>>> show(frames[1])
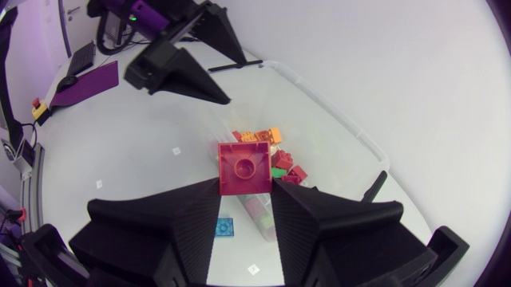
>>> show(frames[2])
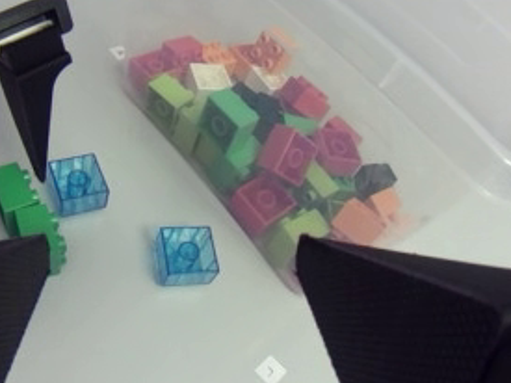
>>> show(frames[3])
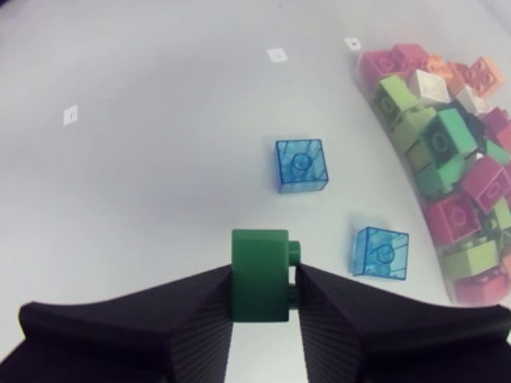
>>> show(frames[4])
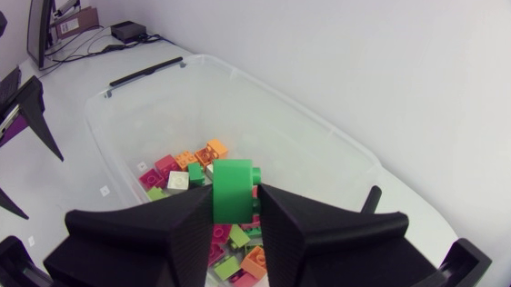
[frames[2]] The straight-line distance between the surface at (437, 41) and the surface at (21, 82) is 28 cm.
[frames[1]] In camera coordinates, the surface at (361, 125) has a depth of 48 cm.
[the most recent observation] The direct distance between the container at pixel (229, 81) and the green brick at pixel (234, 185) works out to 19 cm.
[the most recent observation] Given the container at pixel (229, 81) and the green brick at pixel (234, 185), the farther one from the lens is the container.
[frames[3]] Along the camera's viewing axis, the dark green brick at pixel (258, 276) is 10 cm out.
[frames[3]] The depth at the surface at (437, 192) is 18 cm.
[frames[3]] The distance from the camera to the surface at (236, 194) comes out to 21 cm.
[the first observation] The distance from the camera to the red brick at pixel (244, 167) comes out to 11 cm.
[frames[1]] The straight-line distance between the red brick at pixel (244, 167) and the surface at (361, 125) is 51 cm.
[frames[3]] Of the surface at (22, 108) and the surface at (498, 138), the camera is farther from the surface at (22, 108).
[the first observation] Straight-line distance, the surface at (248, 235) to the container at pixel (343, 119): 25 cm.
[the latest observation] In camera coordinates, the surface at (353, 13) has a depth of 32 cm.
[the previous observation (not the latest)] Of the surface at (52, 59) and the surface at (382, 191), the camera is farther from the surface at (52, 59).
